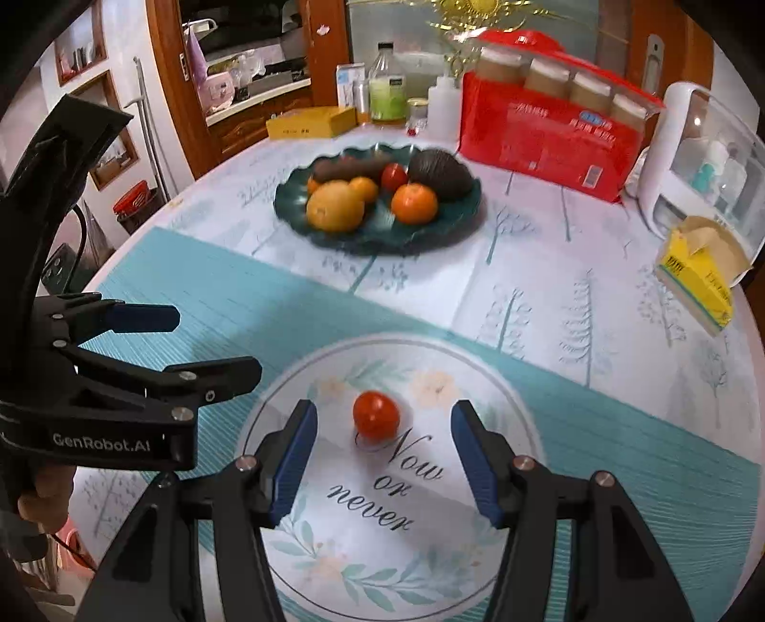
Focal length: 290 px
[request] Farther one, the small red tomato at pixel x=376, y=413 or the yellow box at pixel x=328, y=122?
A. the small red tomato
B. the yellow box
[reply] B
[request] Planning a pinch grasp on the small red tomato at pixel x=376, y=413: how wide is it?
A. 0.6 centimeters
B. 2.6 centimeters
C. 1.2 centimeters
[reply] B
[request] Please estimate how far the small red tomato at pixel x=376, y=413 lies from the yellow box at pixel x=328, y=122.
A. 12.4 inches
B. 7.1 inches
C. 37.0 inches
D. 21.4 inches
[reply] D
